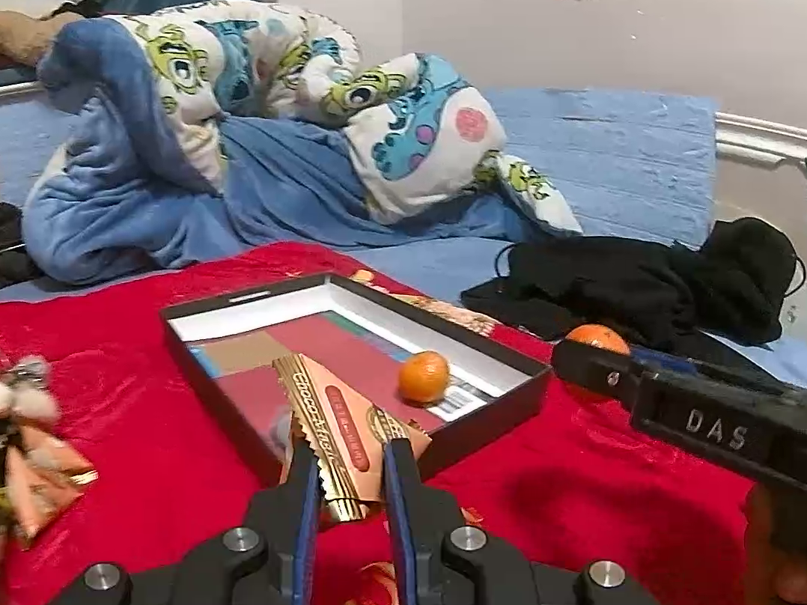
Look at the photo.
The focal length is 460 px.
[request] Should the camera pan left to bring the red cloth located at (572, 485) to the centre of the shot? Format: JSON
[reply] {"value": "no"}
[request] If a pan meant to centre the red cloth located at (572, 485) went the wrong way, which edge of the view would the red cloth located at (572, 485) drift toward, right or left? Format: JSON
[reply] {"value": "right"}
